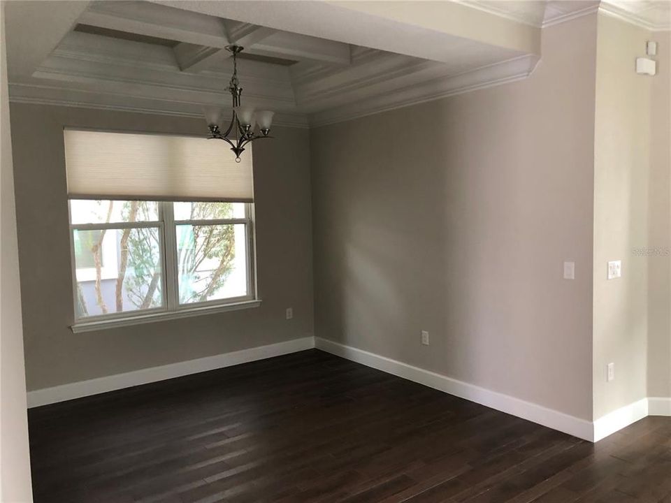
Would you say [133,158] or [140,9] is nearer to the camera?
[140,9]

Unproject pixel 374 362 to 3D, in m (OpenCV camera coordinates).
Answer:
(0.38, 1.05, 4.98)

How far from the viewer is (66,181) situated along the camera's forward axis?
4219 mm

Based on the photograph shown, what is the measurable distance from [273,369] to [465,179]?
2.52m

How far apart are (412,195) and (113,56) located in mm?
2614

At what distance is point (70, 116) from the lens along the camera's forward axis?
4.21m

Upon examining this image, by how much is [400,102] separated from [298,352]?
276 centimetres

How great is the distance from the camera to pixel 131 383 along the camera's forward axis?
181 inches

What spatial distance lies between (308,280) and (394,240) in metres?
1.37

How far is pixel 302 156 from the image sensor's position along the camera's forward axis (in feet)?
18.2

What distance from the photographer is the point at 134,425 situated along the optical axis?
379 centimetres

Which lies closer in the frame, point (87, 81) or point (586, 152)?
point (586, 152)

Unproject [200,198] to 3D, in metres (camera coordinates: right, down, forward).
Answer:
(-1.24, -0.49, 4.84)

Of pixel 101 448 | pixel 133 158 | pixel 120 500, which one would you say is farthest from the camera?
pixel 133 158

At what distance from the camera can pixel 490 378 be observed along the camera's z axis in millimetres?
3934

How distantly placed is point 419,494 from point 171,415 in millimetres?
2064

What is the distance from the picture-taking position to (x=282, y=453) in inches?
130

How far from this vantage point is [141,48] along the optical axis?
4160 mm

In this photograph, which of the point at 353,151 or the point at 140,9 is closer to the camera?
the point at 140,9

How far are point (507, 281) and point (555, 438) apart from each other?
1.08 meters

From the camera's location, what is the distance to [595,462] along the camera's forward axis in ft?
10.0

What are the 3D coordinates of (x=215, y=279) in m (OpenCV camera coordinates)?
(-1.17, 0.28, 5.11)

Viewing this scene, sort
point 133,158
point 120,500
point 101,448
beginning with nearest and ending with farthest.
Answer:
point 120,500, point 101,448, point 133,158
